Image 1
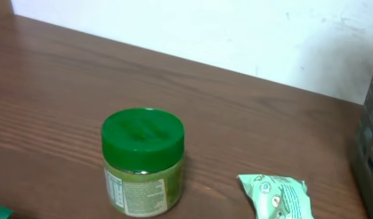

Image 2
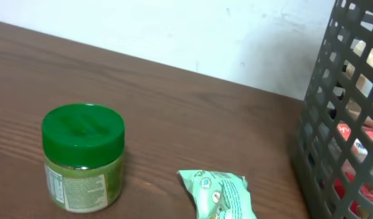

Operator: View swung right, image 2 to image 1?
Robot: no
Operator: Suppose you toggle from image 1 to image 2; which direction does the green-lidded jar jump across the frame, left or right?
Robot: left
